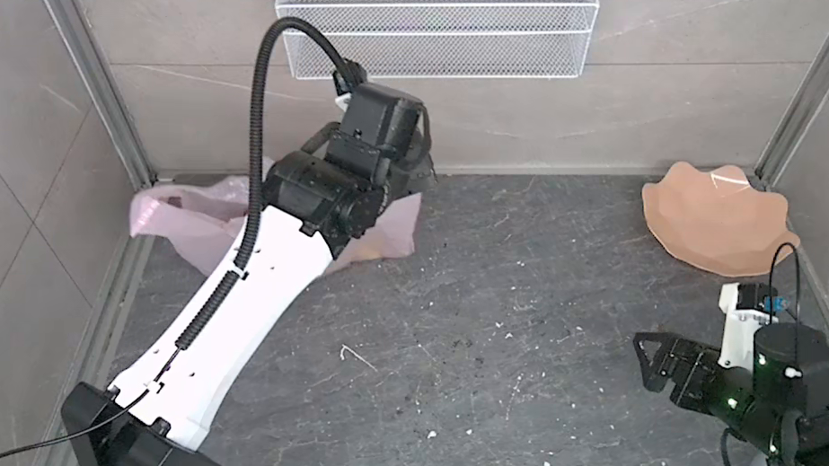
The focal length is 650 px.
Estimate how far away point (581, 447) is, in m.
0.90
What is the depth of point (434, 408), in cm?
93.7
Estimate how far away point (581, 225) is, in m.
1.16
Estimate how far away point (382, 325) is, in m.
1.02
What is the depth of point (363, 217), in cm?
54.5
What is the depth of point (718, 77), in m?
1.10
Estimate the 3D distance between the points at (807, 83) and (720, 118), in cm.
14.3
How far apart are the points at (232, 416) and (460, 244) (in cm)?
45.4
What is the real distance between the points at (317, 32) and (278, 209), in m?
0.19
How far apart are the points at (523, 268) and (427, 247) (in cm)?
16.5
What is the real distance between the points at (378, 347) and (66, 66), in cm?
66.1
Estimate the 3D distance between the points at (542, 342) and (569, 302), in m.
0.09
